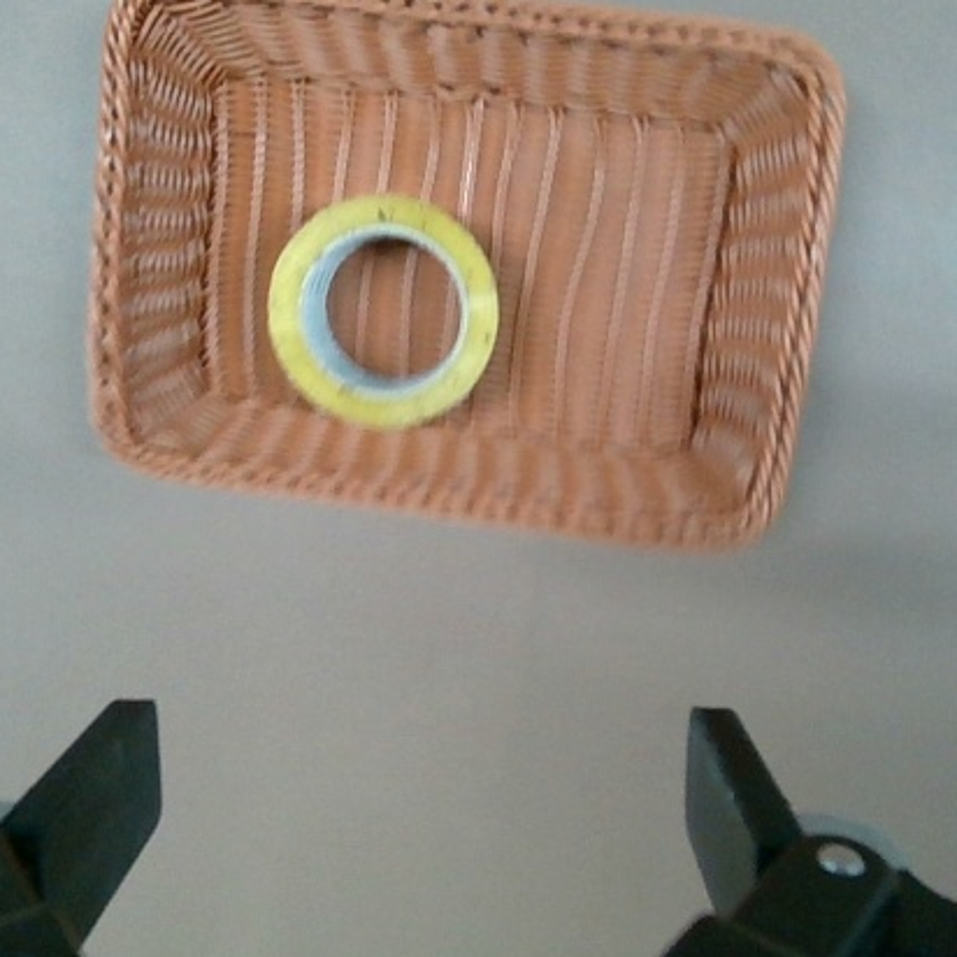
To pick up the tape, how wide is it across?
11.1 centimetres or so.

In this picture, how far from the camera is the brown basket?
46.6 centimetres or so.

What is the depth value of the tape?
It's roughly 45.1 centimetres from the lens.

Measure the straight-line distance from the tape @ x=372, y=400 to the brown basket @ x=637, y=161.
roughly 18.4 centimetres

